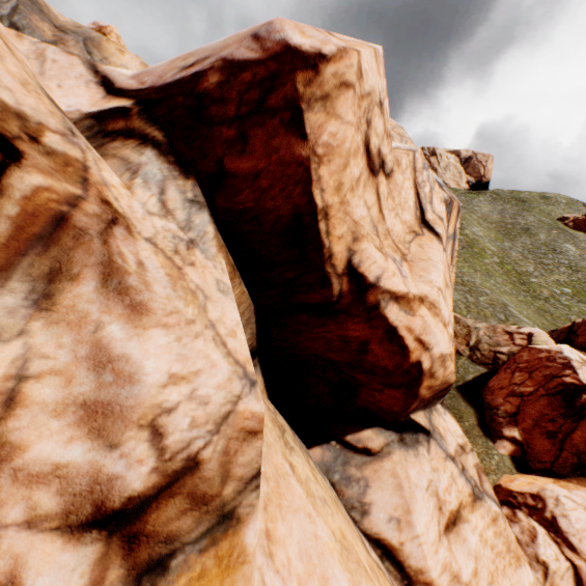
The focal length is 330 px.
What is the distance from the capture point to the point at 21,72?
13.9ft

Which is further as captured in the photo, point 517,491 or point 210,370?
point 517,491

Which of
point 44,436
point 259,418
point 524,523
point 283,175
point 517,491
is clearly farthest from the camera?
point 517,491

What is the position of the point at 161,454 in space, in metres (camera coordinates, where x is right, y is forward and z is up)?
(-1.49, 3.78, -1.83)

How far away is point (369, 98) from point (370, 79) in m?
0.38

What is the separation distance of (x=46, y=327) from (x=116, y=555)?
2.43 metres

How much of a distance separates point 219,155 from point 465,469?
9.84 metres

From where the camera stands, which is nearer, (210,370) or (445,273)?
(210,370)

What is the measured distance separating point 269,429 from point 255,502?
213 centimetres

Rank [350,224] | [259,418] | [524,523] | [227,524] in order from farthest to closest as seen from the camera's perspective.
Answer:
[524,523] > [350,224] > [259,418] > [227,524]

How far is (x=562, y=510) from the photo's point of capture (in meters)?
10.9

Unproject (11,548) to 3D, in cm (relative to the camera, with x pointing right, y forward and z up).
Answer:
(-253, 303, -230)

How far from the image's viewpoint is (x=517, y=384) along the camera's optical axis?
1710 centimetres

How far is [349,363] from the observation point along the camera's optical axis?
7.48 meters

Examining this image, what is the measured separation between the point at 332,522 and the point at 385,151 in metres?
7.70

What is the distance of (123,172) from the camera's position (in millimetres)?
5261

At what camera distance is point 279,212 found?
604 cm

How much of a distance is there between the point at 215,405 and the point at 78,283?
2.10 m

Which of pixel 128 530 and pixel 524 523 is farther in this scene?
pixel 524 523

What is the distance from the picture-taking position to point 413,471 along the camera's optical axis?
7787mm

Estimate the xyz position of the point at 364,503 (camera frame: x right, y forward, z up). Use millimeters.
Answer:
(1649, 7465, -4814)

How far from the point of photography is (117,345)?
12.4ft

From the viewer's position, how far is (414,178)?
10.3 meters
